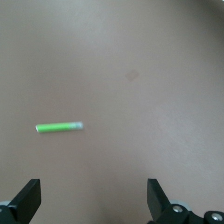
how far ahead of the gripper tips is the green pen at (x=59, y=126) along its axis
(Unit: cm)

Roughly 30.4cm

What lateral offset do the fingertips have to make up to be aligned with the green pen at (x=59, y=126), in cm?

Left: 10.8cm

